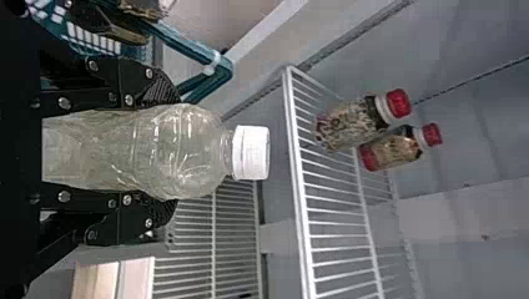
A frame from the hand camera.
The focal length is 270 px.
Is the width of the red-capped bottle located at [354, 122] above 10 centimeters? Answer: no
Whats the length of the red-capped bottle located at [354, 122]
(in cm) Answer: 13.0 centimeters
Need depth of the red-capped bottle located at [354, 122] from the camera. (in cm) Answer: 36.5 centimeters
